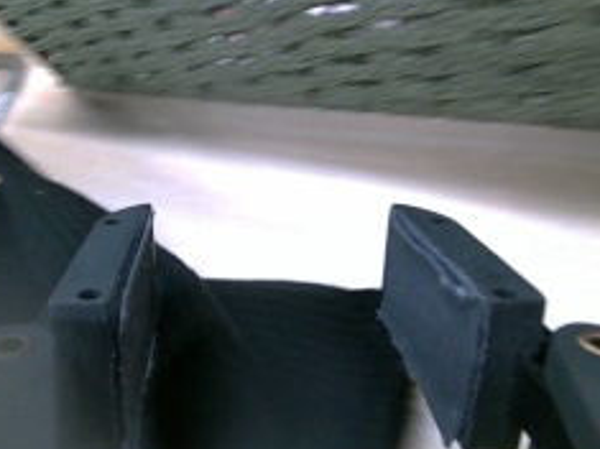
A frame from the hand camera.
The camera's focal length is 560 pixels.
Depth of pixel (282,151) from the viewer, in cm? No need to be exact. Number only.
20
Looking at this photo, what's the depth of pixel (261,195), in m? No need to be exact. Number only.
0.20
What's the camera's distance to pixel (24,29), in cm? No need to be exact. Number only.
25
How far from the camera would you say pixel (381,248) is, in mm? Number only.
168
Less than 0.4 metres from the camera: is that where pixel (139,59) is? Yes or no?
yes
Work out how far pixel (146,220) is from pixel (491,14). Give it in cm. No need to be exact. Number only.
10
